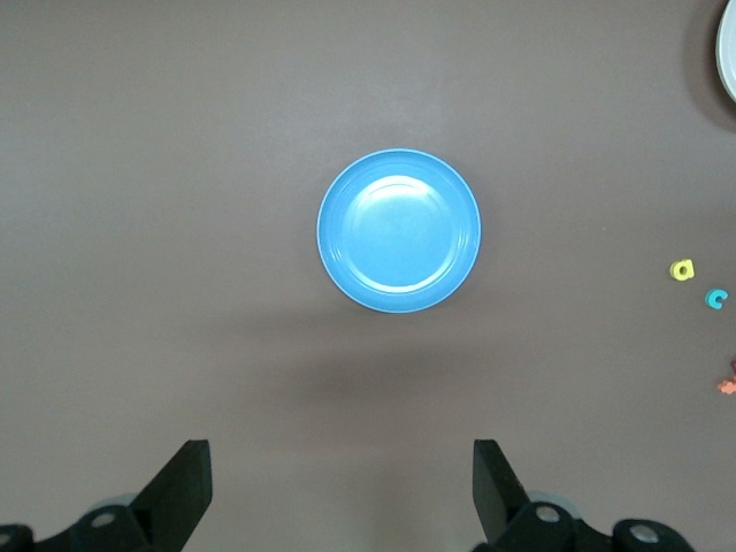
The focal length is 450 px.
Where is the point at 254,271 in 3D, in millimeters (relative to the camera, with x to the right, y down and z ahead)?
(-149, -11, 567)

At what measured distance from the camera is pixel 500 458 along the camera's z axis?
13.3 centimetres

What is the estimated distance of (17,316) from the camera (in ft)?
1.883

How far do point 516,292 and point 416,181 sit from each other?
0.192 meters

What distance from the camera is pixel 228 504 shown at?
24.38 inches

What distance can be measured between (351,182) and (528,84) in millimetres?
243

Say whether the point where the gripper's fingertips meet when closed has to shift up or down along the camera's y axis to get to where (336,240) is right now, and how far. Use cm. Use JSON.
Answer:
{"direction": "up", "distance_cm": 11.1}

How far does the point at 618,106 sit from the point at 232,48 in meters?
0.468

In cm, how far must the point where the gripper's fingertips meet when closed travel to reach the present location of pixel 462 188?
42.3

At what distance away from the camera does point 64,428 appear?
23.58 inches

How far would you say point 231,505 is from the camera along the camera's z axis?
2.033ft

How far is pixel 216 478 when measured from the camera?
0.612 metres

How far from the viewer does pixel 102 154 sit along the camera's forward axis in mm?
542

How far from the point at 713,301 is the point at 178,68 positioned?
2.402 feet

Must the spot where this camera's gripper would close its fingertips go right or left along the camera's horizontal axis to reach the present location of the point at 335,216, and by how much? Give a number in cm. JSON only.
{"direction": "left", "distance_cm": 3.4}

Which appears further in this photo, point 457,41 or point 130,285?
point 130,285

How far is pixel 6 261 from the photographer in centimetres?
56.2

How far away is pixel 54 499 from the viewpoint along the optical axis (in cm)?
61.6

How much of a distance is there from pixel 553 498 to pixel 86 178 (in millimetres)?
748

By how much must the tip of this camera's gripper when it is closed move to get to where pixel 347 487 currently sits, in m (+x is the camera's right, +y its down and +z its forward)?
(-0.023, 0.223, 0.451)

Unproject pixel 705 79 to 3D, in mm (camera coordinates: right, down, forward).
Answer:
(402, -242, 533)

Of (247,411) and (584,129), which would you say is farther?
(247,411)

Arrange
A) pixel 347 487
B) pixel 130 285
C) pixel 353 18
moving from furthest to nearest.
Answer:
1. pixel 347 487
2. pixel 130 285
3. pixel 353 18

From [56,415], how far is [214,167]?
0.399m

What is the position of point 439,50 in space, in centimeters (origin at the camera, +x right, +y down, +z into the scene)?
(8.1, -27.4, 52.5)

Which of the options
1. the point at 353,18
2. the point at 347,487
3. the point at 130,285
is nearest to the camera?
the point at 353,18

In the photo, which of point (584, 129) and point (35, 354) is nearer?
point (584, 129)
